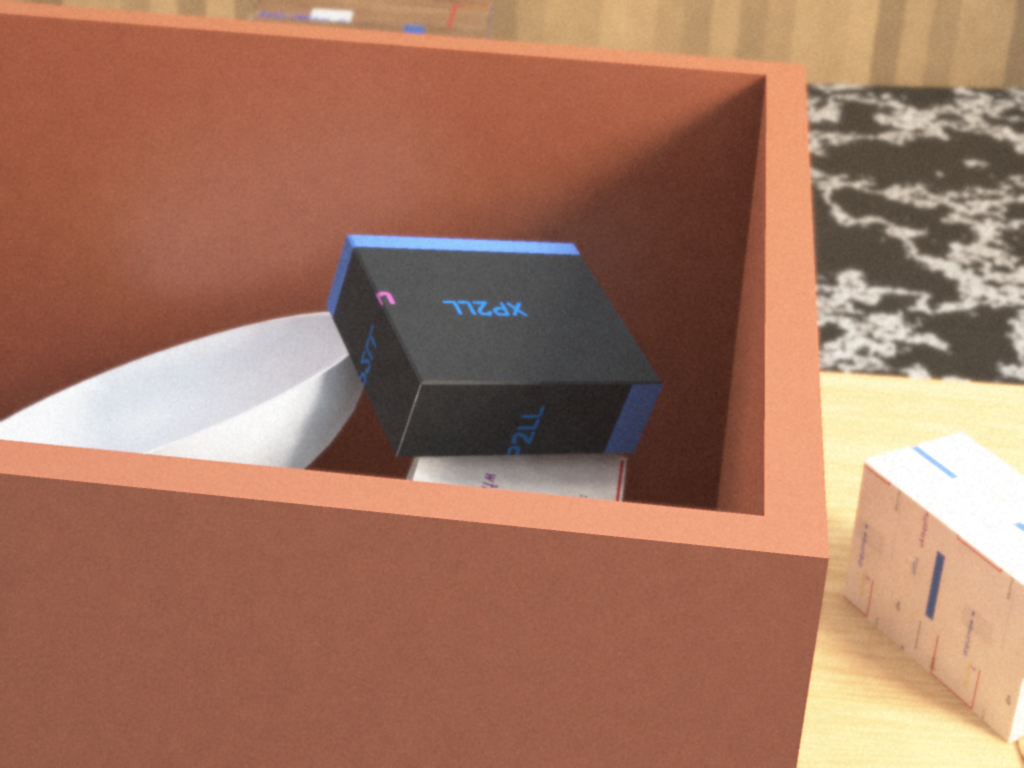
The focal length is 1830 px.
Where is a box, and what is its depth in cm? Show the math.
Pixel: (489, 348)
Edge pixels: (345, 346), (638, 346)
Span in the image = 638 - 345 = 293 px
Actual span ~ 9.2 cm
Depth = focal length * actual span / span in the image = 1830 * 9.2 / 293 = 57.5 cm
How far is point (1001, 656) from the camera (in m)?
0.656
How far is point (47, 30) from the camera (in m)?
0.648
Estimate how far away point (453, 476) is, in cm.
54.7
